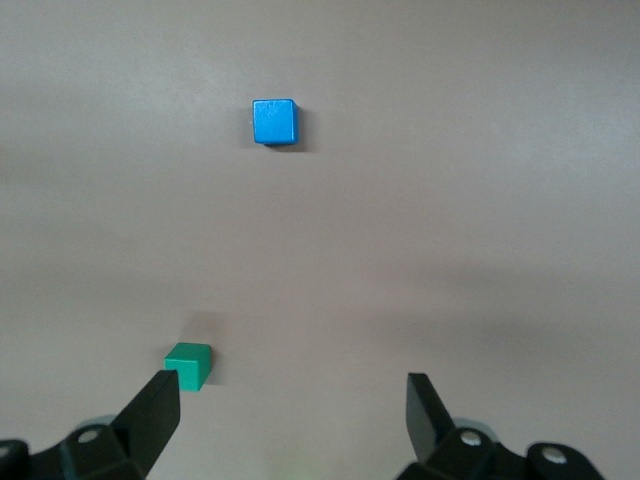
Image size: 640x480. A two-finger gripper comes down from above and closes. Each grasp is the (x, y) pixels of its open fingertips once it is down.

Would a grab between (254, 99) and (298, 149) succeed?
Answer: Yes

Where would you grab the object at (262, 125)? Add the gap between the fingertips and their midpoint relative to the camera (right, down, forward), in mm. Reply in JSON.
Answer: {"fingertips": [[250, 123], [304, 123]], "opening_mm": 69, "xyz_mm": [-58, -149, 491]}

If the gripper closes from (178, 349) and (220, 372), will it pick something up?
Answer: No

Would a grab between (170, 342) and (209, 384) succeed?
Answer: Yes

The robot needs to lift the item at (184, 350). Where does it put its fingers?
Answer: [[165, 347], [214, 379]]

